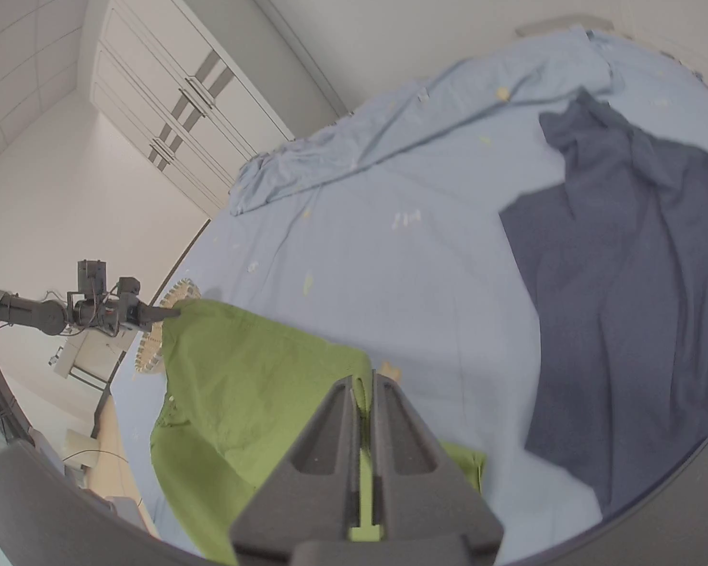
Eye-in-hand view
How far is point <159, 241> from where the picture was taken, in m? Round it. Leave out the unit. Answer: 2.71
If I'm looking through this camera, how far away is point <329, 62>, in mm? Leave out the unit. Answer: 1159
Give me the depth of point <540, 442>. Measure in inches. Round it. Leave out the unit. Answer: 6
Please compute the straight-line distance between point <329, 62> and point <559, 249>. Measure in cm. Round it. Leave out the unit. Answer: 166
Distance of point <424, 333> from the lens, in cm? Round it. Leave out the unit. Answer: 27
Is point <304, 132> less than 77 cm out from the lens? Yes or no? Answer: no
